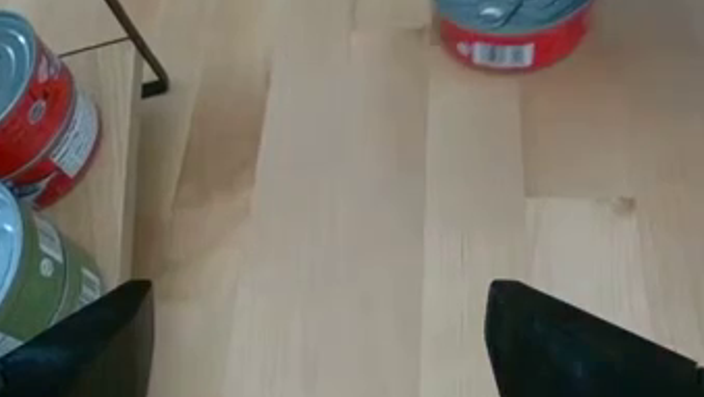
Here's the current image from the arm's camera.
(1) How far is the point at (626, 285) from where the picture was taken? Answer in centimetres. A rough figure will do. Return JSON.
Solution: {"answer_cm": 31}
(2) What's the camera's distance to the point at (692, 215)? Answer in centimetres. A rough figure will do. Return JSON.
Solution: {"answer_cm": 32}
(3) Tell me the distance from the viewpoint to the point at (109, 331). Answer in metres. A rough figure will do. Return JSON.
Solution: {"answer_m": 0.08}
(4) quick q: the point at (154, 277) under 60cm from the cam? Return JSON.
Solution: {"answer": true}
